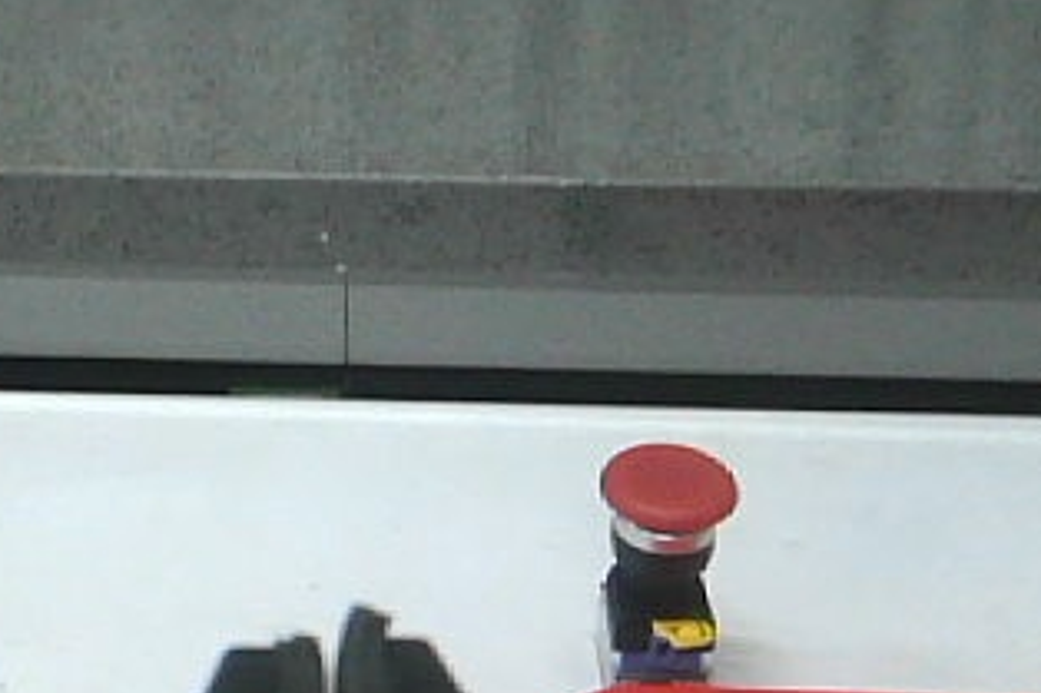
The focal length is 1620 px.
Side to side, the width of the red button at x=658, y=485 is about 1.5 in.
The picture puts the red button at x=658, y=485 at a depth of 18.3 in.
